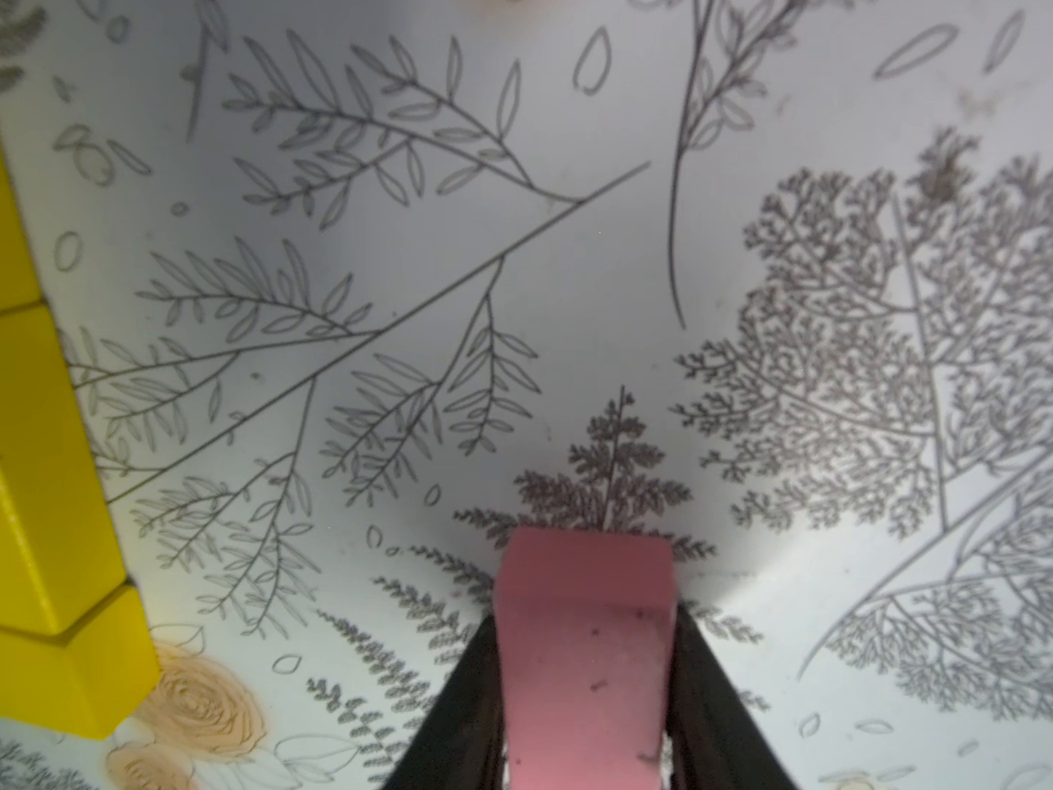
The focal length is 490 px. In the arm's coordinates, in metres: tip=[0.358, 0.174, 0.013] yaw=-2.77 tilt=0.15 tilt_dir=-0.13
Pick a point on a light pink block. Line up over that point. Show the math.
Light pink block: pixel (586, 588)
Going straight down, the gripper lands at: (584, 640)
Gap right in the picture ≈ 0.001 m
Gap up in the picture ≈ 0.021 m
Picture right, in the arm's axes = (cos(yaw), sin(yaw)) = (cos(-2.77), sin(-2.77)) = (-0.932, -0.363)
Picture up, in the arm's axes = (-sin(yaw), cos(yaw)) = (0.363, -0.932)
Move = gap right * picture right + gap up * picture up = 0.001 * (-0.932, -0.363) + 0.021 * (0.363, -0.932) = (0.007, -0.020) m
Goal = tip + move = (0.358, 0.174) + (0.007, -0.020) = (0.365, 0.154) m
Distance to move = sqrt(0.007^2 + (-0.020)^2) = 0.021 m
Lined up already (within 0.02 m)? 0.021 >= 0.02, so no
